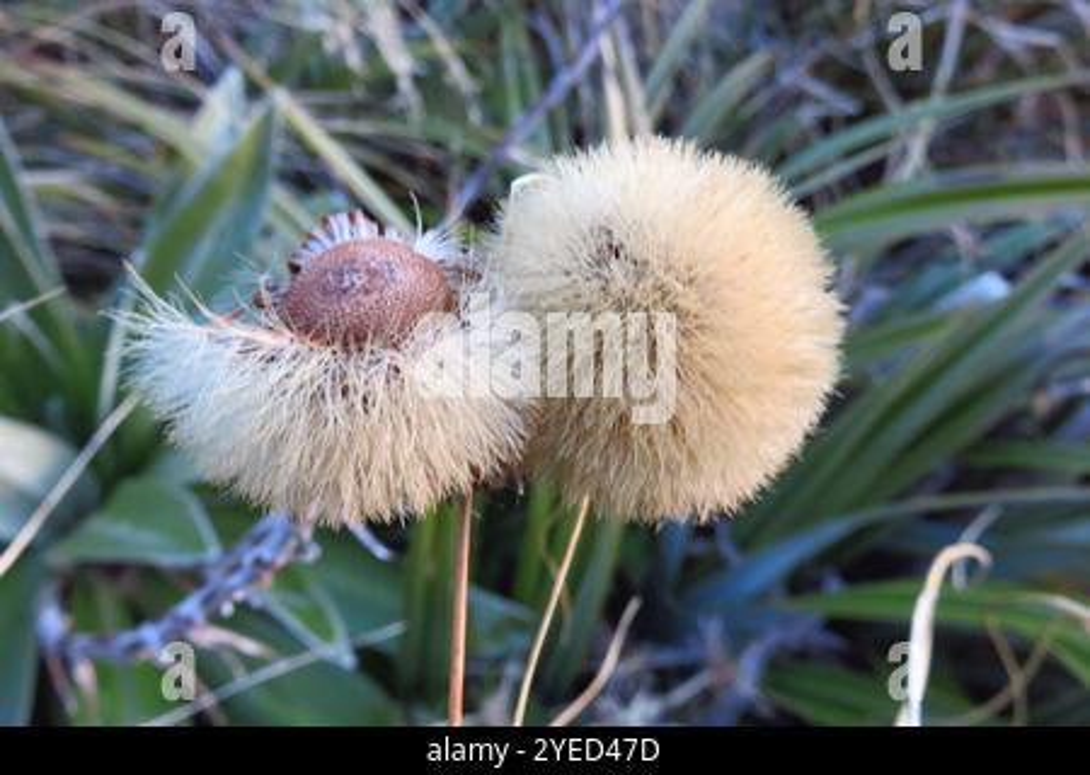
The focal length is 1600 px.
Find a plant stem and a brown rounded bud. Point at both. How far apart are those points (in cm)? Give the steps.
Plant stem: at (461, 611), depth ≈ 16.5 cm
Brown rounded bud: at (364, 294), depth ≈ 16.0 cm
Offset across the image ≈ 3.4 cm
Depth offset = 16.5 - 16.0 = 0.5 cm
Total distance = √(offset across the image² + depth offset²) = √(3.4² + 0.5²) = 3.4 cm
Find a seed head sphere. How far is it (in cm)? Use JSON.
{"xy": [333, 383], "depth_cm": 15.8}
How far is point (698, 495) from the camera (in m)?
0.16
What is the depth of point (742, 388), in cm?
15.9
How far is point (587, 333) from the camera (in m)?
0.16
